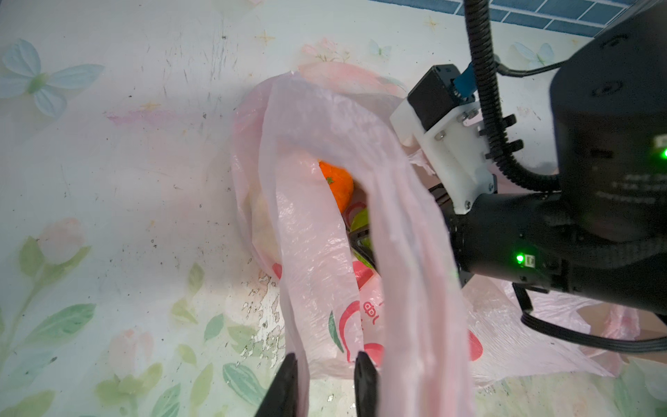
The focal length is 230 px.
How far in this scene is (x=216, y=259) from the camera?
27.3cm

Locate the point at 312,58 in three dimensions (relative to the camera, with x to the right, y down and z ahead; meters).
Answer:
(-0.021, -0.261, 0.387)

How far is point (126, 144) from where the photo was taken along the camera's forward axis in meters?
0.291

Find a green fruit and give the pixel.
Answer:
(360,220)

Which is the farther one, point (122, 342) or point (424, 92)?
point (122, 342)

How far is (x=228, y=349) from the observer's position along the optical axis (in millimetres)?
251

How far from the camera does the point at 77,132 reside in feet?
0.933

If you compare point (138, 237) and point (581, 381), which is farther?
point (581, 381)

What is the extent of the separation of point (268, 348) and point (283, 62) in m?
0.388

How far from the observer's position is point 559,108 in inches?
3.23

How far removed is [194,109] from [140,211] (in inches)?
5.78

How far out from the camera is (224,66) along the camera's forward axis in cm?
35.1

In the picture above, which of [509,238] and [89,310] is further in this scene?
[89,310]

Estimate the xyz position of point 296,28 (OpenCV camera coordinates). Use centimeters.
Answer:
(-4.8, -31.7, 39.9)

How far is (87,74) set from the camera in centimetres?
30.7

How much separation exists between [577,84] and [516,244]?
0.083 meters

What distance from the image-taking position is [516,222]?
0.138 m

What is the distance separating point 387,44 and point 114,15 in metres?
0.430
